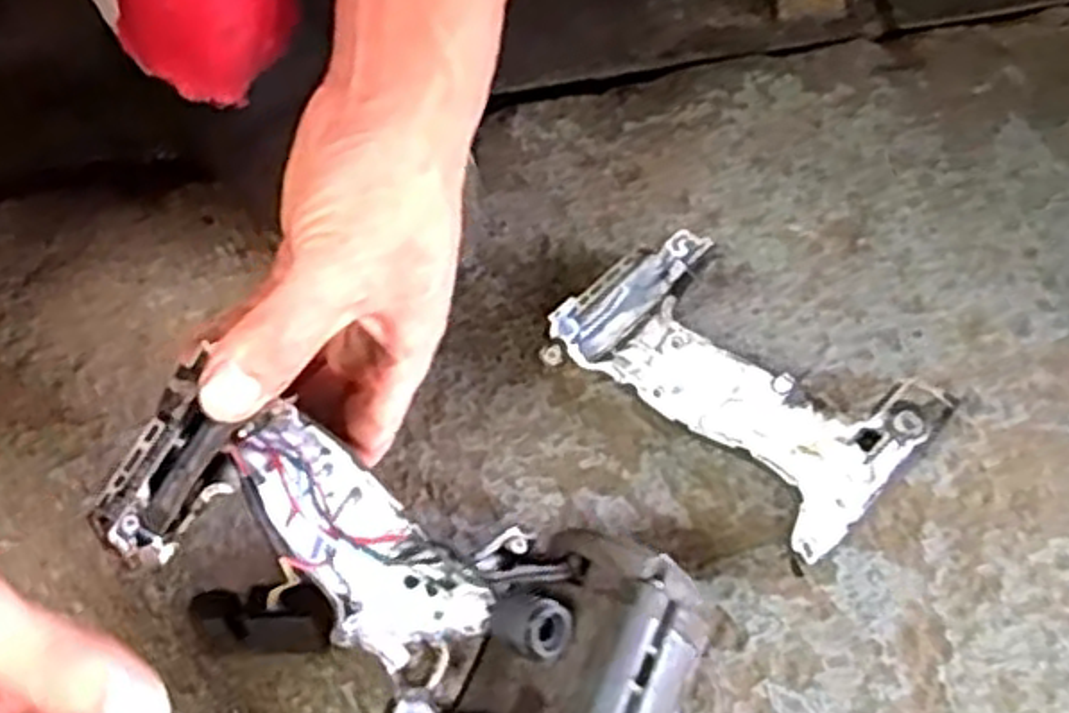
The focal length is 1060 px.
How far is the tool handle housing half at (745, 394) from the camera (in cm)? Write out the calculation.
Opposite edges: (608, 268), (883, 491)
True size ~ 15.4 cm
Size in the image = sqrt((883 - 608)**2 + (491 - 268)**2) = 354 px
Distance from the camera = focal length * true size / size in the image = 1060 * 15.4 / 354 = 46.1 cm
